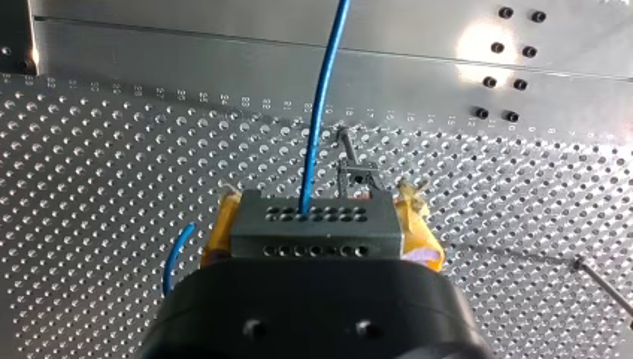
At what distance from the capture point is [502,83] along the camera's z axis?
455 millimetres

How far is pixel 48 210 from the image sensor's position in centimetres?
49.8

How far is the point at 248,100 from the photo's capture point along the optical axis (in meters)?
0.453

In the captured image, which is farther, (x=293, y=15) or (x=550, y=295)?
(x=550, y=295)

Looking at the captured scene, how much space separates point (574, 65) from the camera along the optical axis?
43.9 centimetres

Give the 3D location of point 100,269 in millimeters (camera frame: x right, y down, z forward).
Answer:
(-254, 91, 527)

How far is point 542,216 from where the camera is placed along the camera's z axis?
1.674 ft

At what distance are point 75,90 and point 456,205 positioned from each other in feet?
1.373

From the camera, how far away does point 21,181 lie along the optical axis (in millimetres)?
486

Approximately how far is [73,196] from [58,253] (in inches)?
3.04

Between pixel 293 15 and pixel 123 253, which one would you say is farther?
pixel 123 253

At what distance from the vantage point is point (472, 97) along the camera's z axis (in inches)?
18.04

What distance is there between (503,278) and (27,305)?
577 millimetres

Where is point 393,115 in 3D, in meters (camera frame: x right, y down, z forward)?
(0.077, -0.078, 0.458)

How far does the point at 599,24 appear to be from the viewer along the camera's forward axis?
422 mm

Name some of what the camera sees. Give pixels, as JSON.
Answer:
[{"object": "grey connector block", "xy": [312, 223]}, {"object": "blue cable", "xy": [320, 105]}]

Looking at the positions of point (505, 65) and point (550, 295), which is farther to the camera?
point (550, 295)

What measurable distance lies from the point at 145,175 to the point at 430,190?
0.312m
